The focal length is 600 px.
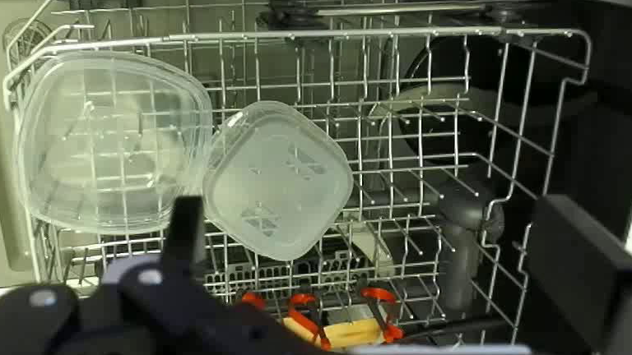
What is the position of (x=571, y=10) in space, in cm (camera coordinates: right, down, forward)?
(26.8, -17.8, 66.2)

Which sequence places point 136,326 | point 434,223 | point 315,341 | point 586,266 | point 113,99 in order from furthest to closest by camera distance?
point 434,223, point 315,341, point 113,99, point 586,266, point 136,326

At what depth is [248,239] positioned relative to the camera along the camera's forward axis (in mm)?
655

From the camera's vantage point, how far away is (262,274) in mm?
826

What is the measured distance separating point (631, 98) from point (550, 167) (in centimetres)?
10.9

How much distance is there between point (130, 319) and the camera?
4.32 inches

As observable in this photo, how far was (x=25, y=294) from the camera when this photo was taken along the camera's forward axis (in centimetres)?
10.2

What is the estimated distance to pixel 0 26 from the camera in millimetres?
908

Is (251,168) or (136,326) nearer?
(136,326)

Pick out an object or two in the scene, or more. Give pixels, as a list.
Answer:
- clear container (107, 144)

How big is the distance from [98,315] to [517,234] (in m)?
0.69

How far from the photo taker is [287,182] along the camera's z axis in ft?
2.13

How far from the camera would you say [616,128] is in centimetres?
62.7

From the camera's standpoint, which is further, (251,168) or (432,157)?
(432,157)

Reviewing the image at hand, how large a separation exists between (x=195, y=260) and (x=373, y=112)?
0.68 metres

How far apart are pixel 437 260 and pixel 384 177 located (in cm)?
17.3

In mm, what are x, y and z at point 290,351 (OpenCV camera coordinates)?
(-4, 25, 88)

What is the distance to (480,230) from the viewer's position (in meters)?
0.77
